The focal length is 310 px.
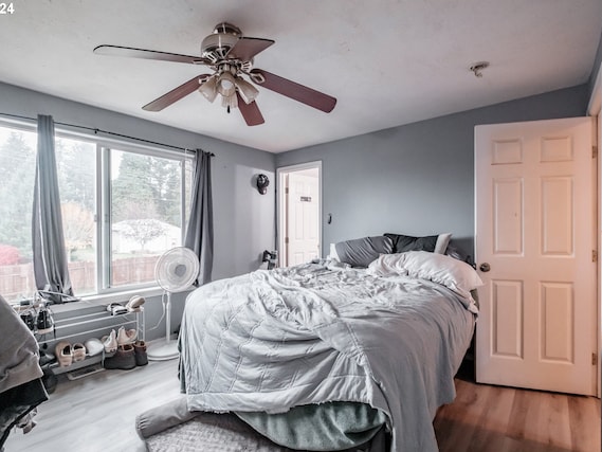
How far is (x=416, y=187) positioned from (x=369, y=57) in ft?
5.59

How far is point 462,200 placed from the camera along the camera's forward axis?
10.1 ft

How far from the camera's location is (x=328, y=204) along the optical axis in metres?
4.25

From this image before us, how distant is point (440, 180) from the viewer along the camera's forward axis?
324 centimetres

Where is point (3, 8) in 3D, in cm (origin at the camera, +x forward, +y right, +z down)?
(166, -156, -114)

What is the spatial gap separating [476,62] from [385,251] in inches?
70.4

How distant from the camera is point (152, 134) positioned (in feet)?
11.3

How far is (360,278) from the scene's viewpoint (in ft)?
8.36

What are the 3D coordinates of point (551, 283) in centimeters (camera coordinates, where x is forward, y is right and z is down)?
(232, 189, 43)

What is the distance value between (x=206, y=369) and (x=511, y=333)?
229 cm

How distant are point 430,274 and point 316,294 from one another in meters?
1.05

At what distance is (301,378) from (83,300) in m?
2.46

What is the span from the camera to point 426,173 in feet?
11.0

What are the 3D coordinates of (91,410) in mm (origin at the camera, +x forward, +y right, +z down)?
(2165, -1445, 1271)

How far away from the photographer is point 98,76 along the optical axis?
2400mm

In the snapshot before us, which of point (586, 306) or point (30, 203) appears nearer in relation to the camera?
point (586, 306)

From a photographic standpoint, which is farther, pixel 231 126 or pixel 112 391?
pixel 231 126

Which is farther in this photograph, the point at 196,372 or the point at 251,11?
the point at 196,372

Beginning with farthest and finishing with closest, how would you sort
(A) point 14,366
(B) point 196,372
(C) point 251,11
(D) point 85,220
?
(D) point 85,220, (B) point 196,372, (C) point 251,11, (A) point 14,366

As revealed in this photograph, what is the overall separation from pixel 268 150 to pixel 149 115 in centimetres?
181

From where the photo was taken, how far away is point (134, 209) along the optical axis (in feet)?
11.1

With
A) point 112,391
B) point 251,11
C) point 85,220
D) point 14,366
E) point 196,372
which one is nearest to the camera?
point 14,366

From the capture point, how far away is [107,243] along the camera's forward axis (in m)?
3.17
